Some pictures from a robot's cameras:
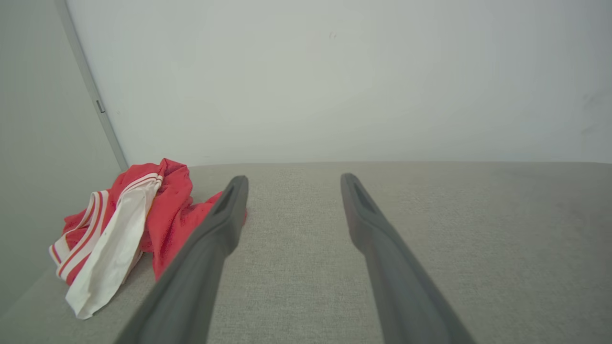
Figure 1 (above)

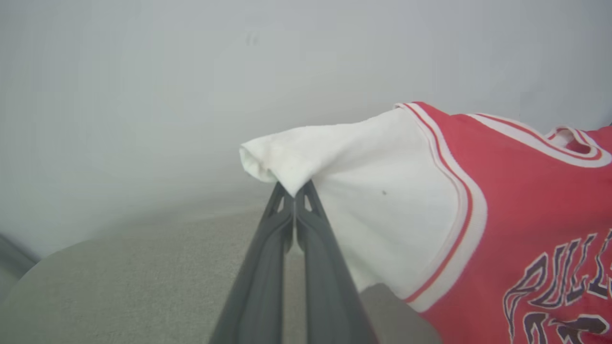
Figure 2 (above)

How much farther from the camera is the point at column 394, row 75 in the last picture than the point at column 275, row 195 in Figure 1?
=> 8.6 cm
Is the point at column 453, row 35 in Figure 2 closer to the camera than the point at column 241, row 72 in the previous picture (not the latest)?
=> yes
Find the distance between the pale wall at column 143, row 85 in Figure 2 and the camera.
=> 41.1 cm
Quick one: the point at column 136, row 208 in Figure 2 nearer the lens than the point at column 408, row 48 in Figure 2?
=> no
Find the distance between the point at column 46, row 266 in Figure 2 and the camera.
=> 32.4 cm
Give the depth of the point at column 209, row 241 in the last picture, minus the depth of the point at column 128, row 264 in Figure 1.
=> 11.6 cm
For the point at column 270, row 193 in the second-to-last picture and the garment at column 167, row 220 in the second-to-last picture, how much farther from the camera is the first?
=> 13.7 cm
